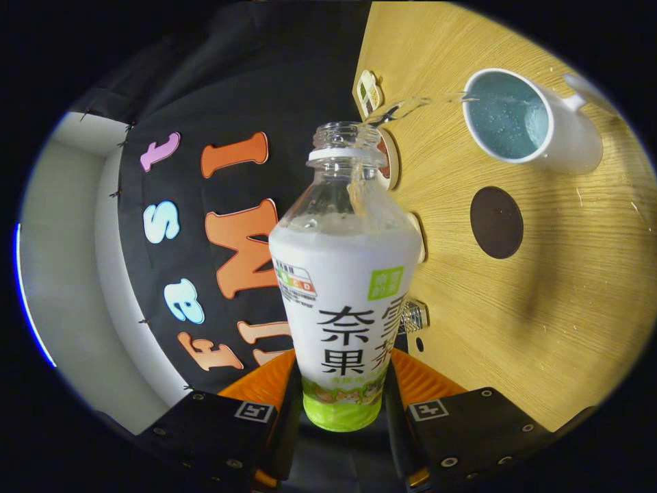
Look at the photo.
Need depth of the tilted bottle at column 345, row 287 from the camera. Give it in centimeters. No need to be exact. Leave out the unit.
7
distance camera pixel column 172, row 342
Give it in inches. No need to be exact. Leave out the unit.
32
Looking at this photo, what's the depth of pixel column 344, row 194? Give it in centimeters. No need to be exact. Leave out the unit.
8
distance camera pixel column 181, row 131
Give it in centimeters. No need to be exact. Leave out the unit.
71
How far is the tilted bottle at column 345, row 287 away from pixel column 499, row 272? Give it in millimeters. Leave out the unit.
250
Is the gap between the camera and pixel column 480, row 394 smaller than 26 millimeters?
No
